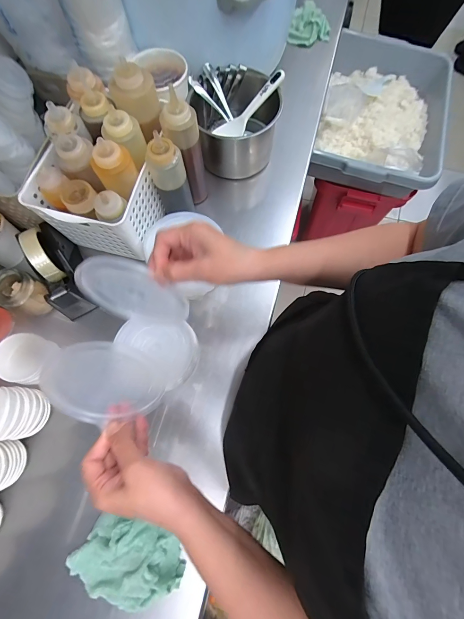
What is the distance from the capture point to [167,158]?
1.381 ft

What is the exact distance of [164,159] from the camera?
0.419 metres

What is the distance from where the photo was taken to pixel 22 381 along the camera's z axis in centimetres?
43.6

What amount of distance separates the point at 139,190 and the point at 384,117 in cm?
88.0

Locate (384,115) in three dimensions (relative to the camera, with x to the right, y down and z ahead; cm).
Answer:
(49.1, -62.6, 91.0)

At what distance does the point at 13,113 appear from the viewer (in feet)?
1.503

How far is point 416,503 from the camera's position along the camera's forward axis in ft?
0.461

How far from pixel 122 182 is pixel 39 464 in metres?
0.478

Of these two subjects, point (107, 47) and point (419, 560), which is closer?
point (419, 560)

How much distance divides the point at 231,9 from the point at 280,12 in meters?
0.233

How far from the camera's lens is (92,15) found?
0.434 metres

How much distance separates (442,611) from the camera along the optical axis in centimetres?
11.9

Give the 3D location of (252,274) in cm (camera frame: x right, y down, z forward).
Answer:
(2.1, -3.6, 29.4)

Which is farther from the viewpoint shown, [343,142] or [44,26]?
[343,142]

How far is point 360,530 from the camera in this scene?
13.9cm

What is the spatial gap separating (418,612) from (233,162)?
2.129ft

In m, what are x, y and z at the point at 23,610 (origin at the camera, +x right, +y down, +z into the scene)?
(-0.285, 0.412, 0.388)

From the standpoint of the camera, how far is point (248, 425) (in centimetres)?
30.8

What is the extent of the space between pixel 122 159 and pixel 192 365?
33.8cm

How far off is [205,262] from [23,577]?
0.514 m

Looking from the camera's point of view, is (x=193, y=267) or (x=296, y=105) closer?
(x=193, y=267)

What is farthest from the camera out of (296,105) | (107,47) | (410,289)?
(296,105)

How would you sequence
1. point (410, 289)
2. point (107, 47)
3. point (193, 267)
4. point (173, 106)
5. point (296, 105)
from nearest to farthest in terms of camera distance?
point (410, 289) → point (193, 267) → point (173, 106) → point (107, 47) → point (296, 105)
